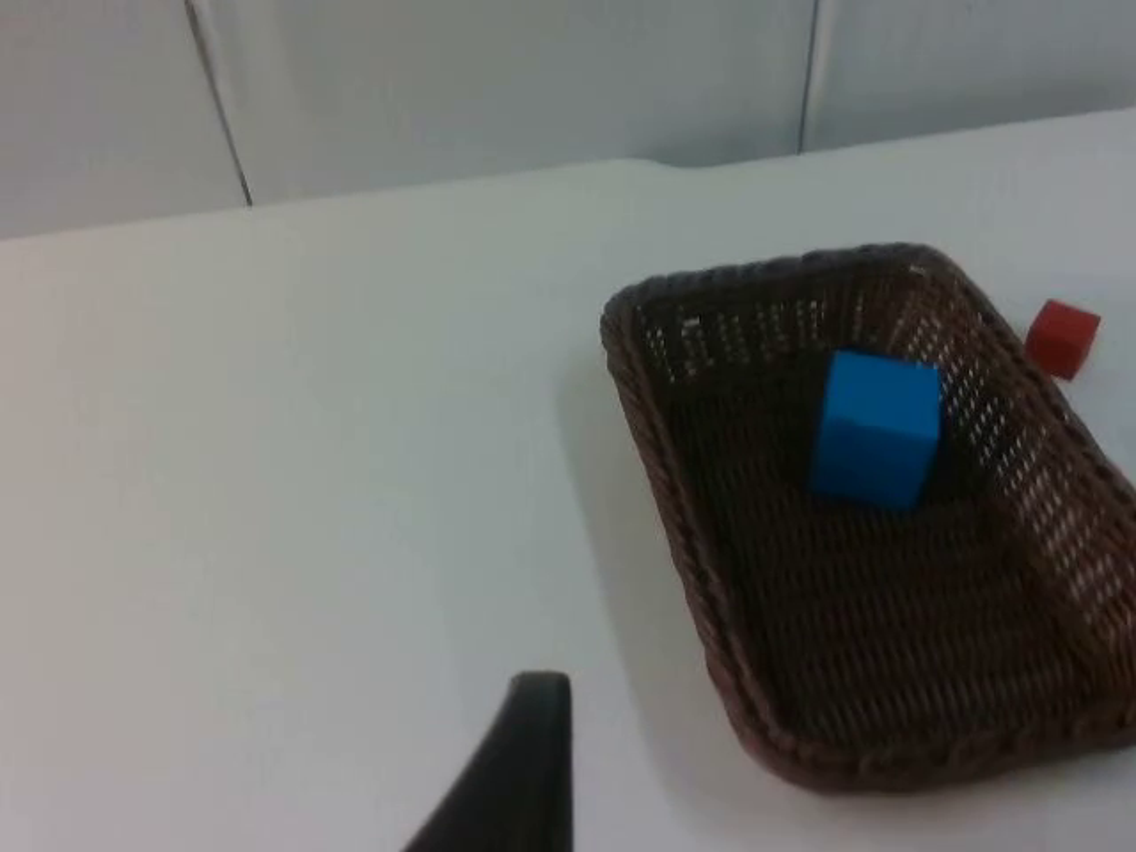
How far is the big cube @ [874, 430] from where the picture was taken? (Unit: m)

0.488 m or so.

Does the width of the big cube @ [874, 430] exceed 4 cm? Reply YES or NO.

YES.

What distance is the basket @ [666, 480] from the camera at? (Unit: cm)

Roughly 46.2 cm.

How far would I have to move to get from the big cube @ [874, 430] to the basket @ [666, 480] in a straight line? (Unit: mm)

Around 100 mm, point to point.

